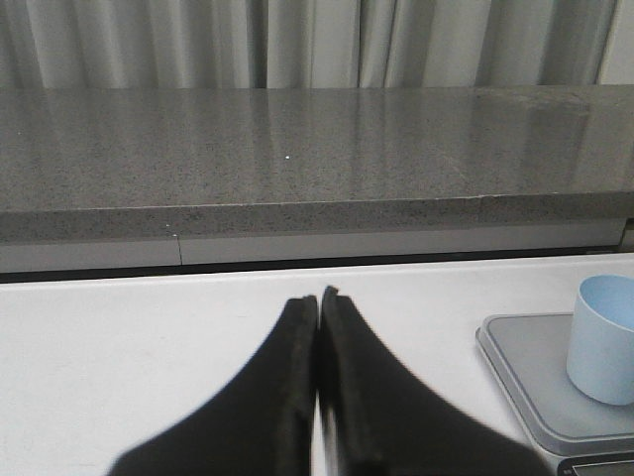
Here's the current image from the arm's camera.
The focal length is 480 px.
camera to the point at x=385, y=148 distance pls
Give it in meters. 0.764 m
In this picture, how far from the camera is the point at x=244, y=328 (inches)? 20.4 in
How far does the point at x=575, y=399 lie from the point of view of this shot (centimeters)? 39.7 cm
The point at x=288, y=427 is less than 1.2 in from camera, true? no
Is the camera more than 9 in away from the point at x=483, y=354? yes
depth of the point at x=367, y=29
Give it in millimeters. 1104 mm
